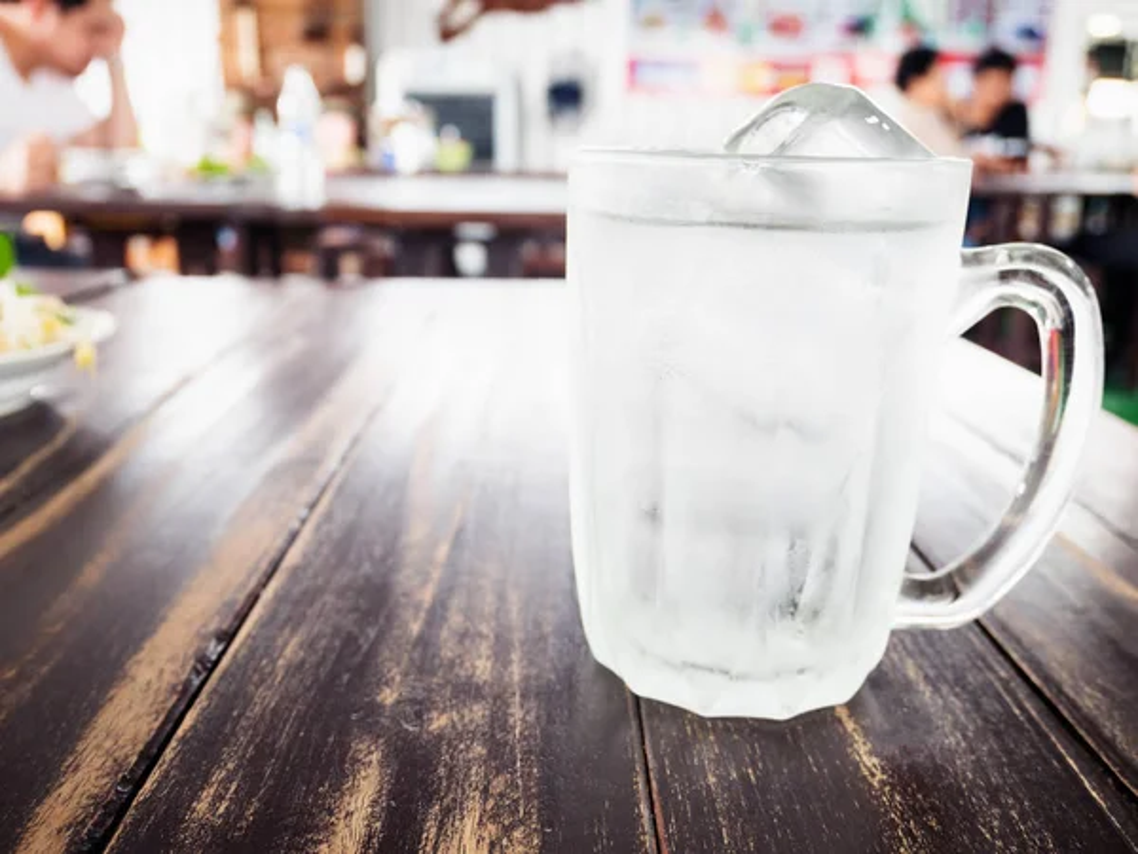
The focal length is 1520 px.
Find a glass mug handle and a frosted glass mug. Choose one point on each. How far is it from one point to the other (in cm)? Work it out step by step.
Glass mug handle: pixel (1055, 441), depth ≈ 37.9 cm
Frosted glass mug: pixel (786, 412), depth ≈ 36.4 cm
Gap in the image plane ≈ 7.0 cm
Depth gap = 37.9 − 36.4 = 1.5 cm
Total distance = √(gap in the image plane² + depth gap²) = √(7.0² + 1.5²) = 7.2 cm
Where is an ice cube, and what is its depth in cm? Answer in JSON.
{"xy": [825, 128], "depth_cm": 36.9}
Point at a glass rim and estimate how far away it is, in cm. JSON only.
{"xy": [759, 158], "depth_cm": 34.4}
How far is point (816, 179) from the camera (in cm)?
34.5
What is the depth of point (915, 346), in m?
0.370
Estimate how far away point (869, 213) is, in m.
0.352
